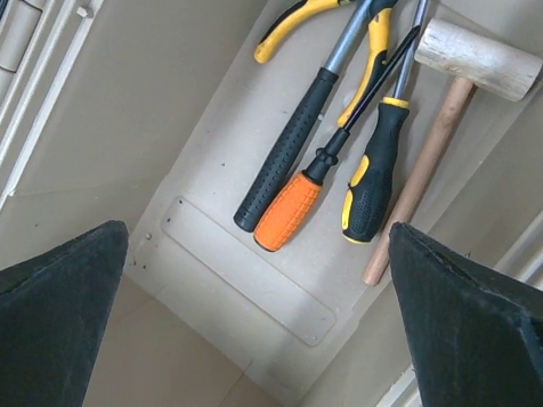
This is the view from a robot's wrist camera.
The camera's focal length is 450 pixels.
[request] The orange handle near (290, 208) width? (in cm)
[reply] Approx. 2.7 centimetres.
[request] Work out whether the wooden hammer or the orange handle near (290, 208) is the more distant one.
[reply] The orange handle.
